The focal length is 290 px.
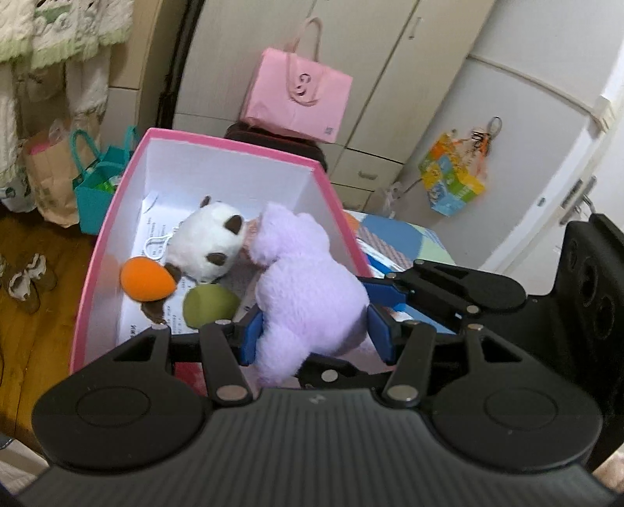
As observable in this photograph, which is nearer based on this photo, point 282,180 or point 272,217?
point 272,217

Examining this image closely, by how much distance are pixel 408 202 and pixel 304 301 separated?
4.227 feet

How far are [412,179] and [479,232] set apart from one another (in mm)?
485

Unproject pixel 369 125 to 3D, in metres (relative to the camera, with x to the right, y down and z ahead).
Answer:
(0.228, -0.481, 1.141)

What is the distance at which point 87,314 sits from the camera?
0.121 m

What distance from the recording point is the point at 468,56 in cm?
100.9

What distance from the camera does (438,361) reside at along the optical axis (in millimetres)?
92

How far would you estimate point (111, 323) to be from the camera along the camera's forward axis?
177mm

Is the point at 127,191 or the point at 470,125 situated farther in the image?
the point at 470,125

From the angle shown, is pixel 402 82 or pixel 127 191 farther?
pixel 402 82

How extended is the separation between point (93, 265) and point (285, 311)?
12.1 cm

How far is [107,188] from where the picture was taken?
0.787m

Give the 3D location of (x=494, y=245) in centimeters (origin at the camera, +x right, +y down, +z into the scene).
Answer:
(60.9, 1.5, 85.7)

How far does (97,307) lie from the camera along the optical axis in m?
0.139

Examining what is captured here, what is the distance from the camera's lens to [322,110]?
0.903m

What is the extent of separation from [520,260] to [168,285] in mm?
1099

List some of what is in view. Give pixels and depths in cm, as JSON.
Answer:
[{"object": "olive-green ball", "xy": [209, 306], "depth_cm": 24.0}, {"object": "pink box", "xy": [98, 273], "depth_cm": 14.3}, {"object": "orange ball", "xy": [146, 279], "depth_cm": 22.0}, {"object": "pink paper bag", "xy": [296, 98], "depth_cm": 86.2}, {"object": "panda plush", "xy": [207, 246], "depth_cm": 25.3}]

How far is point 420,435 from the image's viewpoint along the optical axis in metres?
0.044
